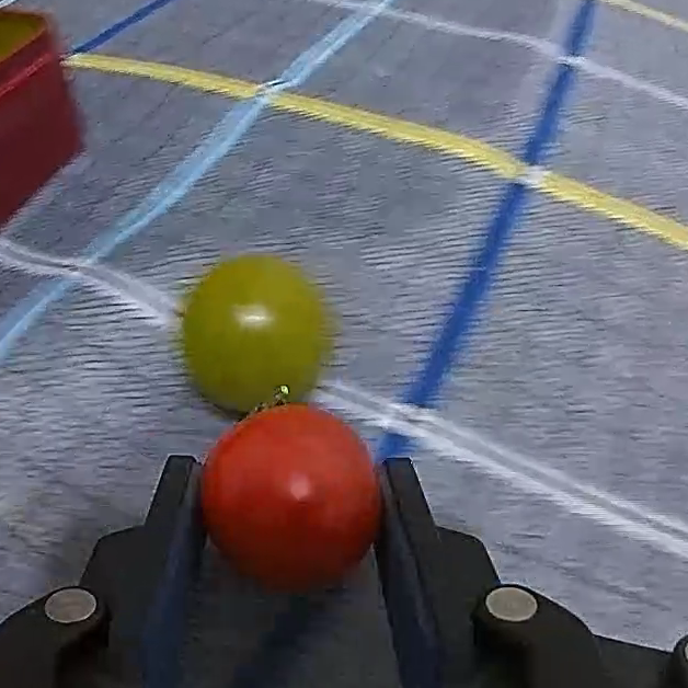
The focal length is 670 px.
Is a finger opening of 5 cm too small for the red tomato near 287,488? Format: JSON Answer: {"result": false}
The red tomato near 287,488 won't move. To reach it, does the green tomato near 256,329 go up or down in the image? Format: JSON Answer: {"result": "down"}
